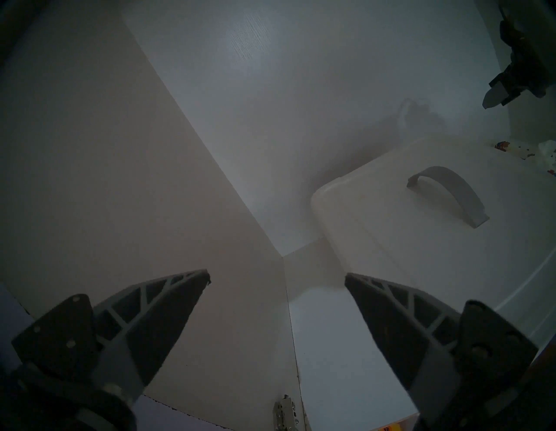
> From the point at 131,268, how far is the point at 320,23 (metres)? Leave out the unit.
0.591
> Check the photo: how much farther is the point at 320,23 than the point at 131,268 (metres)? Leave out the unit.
0.232
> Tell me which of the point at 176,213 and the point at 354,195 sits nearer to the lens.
point at 176,213
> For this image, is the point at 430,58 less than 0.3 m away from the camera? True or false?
False.
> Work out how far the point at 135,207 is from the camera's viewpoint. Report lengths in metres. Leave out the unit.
0.227
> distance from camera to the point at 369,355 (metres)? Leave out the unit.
0.349
